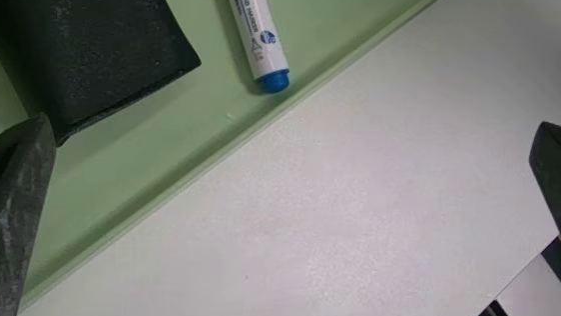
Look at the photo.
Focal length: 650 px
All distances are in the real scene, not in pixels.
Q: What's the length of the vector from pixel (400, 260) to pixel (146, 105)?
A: ~14.4 cm
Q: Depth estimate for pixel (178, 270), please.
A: ~28.0 cm
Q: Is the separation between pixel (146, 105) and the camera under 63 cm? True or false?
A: true
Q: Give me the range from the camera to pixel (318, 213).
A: ~30.8 cm
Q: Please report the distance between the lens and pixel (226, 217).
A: ~29.1 cm
